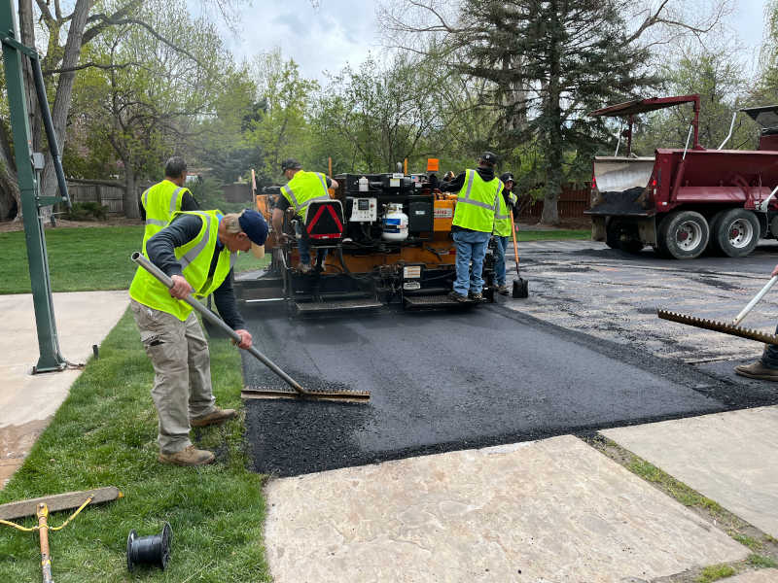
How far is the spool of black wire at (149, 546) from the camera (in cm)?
231.8
